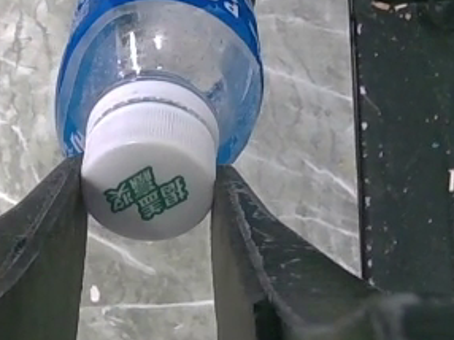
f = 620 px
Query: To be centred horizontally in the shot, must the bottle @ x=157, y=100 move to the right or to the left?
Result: Right
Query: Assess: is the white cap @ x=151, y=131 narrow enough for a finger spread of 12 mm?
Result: No
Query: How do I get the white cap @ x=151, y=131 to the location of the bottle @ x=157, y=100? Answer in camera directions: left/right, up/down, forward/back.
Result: Right: 1 mm, up: 6 mm, forward: 6 mm
